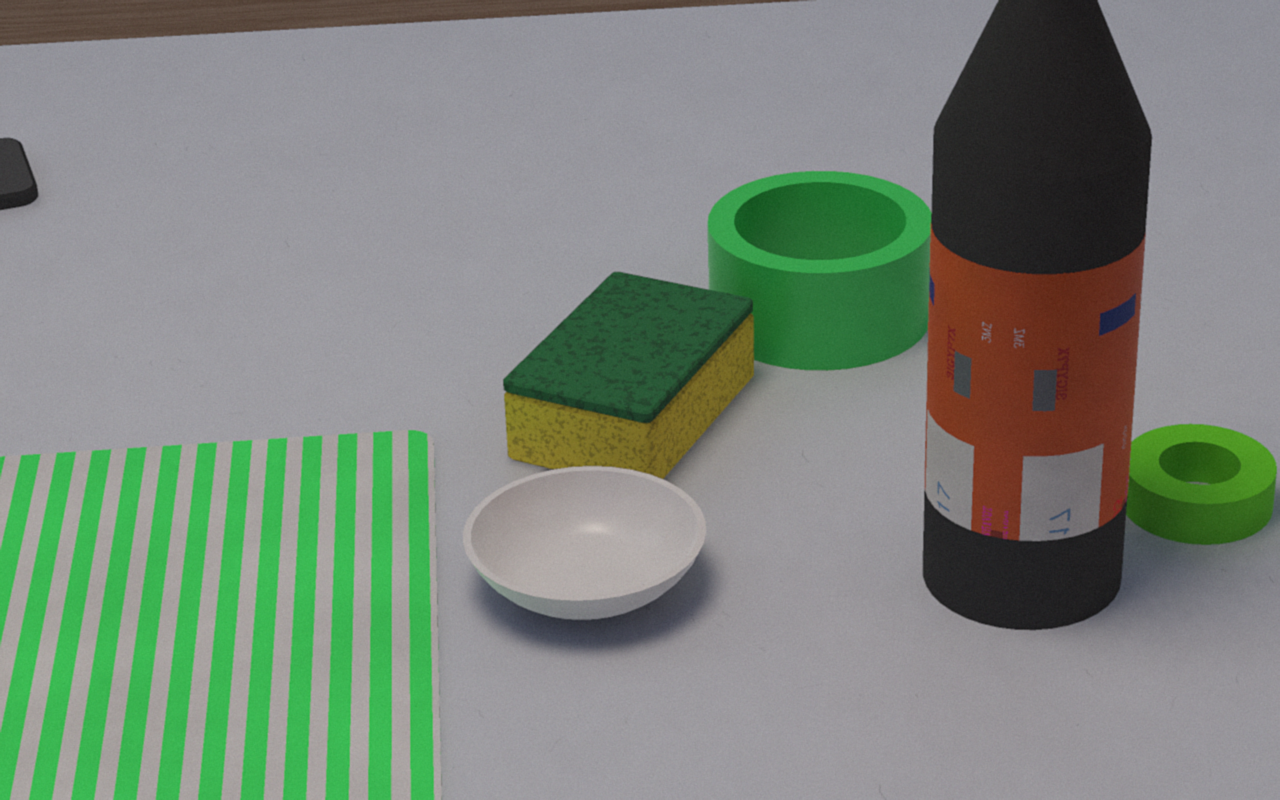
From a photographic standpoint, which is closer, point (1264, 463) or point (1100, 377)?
point (1100, 377)

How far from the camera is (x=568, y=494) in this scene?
1.093 m

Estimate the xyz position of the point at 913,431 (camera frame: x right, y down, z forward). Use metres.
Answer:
(0.114, 0.013, 1.158)

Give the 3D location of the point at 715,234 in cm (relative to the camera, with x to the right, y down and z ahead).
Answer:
(3.3, -7.2, 121.4)

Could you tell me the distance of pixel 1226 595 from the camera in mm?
1049

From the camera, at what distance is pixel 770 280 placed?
1.188 meters

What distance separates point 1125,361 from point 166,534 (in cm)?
38.5

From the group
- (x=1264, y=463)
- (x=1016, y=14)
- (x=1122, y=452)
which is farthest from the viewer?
(x=1264, y=463)

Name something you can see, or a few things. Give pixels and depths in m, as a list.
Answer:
- bowl (584, 540): 1.087 m
- sponge (630, 376): 1.128 m

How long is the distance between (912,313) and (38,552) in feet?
1.270

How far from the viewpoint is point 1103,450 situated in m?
1.003

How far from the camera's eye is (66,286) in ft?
4.243

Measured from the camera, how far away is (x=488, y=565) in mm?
1057

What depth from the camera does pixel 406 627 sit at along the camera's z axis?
1044 mm

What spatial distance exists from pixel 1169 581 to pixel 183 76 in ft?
2.210

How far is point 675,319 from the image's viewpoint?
1.168 m

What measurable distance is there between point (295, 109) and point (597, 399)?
0.410 meters

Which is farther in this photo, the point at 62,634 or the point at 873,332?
the point at 873,332
